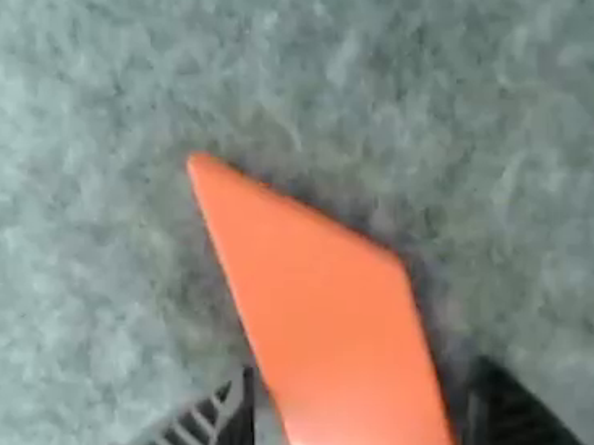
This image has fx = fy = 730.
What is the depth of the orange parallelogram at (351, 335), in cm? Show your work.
Physical size ≈ 2.6 cm
Opposite edges: (261, 369), (416, 312)
Apparent size = sqrt((416 - 261)^2 + (369 - 312)^2) = 165 px
Depth = focal length * physical size / apparent size = 730 * 2.6 / 165 = 11.5 cm
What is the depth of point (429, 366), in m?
0.111
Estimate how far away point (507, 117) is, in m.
0.107
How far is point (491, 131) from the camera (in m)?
0.108
